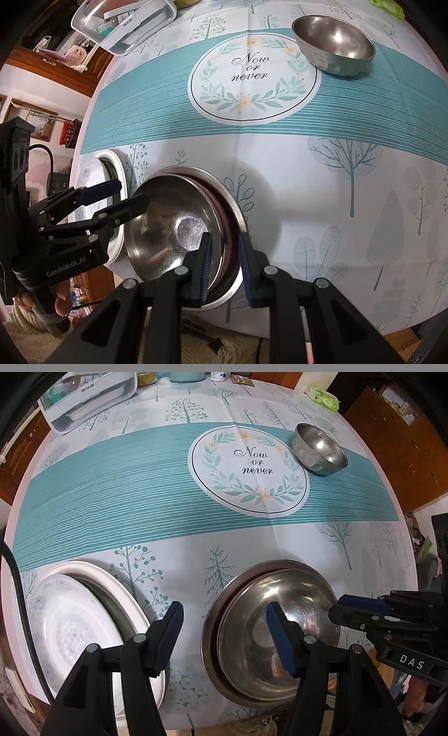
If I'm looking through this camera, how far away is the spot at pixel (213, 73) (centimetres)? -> 21.8 cm
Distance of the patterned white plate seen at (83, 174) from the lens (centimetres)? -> 28.1 cm
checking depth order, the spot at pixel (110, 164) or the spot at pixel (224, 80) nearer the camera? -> the spot at pixel (224, 80)
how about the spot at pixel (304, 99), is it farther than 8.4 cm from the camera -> yes
